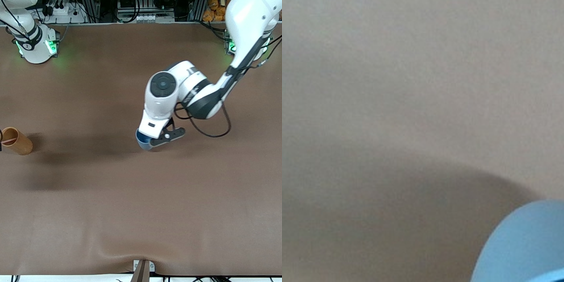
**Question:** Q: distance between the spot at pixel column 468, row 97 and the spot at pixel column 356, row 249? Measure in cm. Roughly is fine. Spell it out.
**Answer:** ten centimetres

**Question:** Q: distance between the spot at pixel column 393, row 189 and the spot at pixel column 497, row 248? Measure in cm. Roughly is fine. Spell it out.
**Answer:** ten centimetres

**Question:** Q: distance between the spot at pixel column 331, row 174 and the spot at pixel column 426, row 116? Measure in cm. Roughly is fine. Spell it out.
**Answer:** six centimetres

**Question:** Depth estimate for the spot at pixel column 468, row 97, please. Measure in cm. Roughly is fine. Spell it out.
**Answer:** twenty-six centimetres

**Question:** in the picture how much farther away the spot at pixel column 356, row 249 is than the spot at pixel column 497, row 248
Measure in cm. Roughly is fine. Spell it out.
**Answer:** ten centimetres

